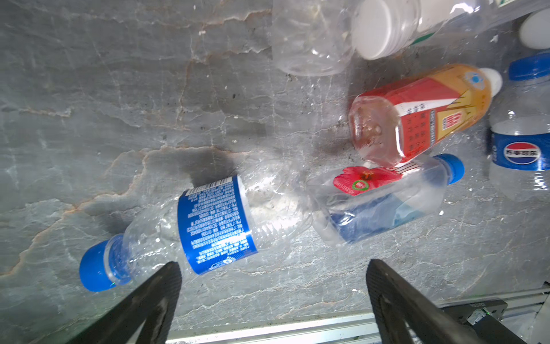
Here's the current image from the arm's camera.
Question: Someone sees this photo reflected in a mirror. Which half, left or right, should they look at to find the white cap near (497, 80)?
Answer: Left

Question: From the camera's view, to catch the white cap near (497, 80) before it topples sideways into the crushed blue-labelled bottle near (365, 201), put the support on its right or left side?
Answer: Left

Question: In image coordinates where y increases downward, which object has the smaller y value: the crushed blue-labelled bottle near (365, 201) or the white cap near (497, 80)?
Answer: The white cap

